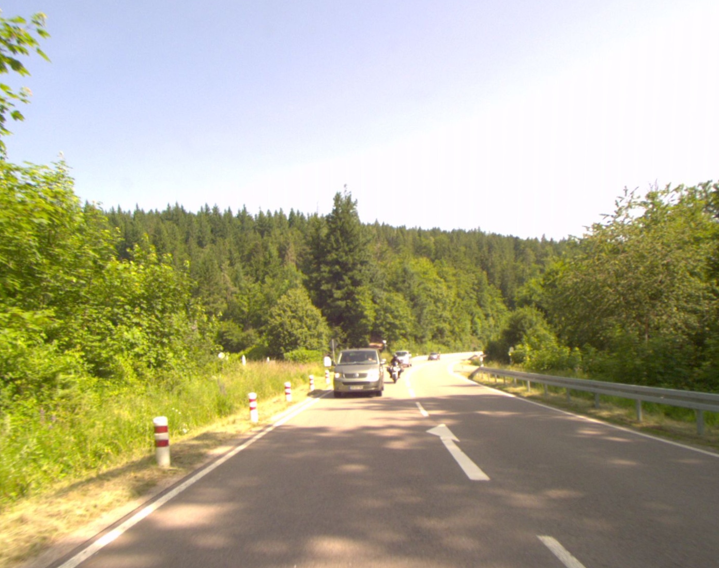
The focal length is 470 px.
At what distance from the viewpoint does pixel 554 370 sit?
24585 millimetres

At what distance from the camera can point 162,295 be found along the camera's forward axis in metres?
14.8

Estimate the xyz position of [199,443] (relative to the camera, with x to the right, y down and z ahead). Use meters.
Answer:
(-3.18, 3.16, 8.90)

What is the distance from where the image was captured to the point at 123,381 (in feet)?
38.6

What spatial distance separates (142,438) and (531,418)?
921 centimetres

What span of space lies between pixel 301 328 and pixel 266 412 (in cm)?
5591

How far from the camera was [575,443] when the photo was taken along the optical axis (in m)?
8.32

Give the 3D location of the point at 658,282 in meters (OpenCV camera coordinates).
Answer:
(23.03, 0.14, 37.11)

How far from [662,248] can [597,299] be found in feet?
17.5

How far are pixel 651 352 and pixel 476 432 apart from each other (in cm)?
882

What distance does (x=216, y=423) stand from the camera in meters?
12.9

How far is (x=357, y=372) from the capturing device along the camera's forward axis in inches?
739

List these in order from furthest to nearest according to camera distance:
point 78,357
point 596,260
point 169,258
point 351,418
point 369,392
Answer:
point 596,260 > point 369,392 > point 169,258 > point 351,418 > point 78,357

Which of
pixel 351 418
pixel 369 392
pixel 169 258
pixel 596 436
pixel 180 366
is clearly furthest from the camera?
pixel 369 392

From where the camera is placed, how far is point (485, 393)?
63.4 ft

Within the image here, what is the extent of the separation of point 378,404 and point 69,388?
9.51 metres

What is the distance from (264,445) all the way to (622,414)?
1019 centimetres

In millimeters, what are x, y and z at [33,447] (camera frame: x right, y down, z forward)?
(-4598, 2291, 6266)

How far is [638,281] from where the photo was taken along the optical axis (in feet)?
106

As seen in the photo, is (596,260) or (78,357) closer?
(78,357)

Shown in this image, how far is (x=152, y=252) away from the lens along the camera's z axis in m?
15.1

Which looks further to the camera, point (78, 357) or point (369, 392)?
point (369, 392)

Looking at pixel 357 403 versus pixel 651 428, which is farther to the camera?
pixel 357 403
